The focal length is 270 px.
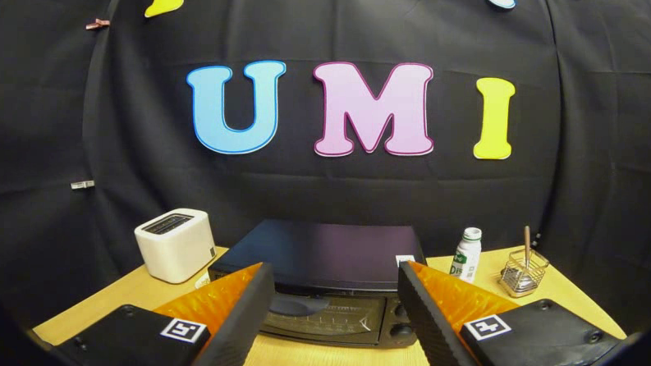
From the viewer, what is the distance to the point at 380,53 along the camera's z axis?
2.333 ft

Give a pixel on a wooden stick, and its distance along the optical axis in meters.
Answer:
(528, 246), 0.486 meters

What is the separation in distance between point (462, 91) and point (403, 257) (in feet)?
2.135

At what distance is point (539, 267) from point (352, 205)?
56.8 centimetres

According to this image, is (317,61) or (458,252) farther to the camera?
(317,61)

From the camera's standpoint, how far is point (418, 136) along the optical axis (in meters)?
0.766

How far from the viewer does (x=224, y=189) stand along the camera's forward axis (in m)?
0.814

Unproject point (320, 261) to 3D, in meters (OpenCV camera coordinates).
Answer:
(-0.008, 0.135, 0.388)

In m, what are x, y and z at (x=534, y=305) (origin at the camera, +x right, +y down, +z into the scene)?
(0.073, 0.055, 0.065)

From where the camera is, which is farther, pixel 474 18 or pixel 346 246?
pixel 474 18

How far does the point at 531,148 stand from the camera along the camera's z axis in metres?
0.758

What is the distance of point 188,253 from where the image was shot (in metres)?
0.558

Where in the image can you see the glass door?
(323, 318)

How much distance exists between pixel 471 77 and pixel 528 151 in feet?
1.230

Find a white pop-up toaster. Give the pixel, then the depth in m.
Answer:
(176,244), 0.521 m

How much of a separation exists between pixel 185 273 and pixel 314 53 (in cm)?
77.2

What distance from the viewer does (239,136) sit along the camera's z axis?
30.47 inches

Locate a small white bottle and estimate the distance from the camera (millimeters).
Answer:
(465,253), 476 millimeters

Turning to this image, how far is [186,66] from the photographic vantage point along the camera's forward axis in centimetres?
72.6

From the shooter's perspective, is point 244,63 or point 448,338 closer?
point 448,338

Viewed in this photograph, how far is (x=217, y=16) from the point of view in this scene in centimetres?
68.3
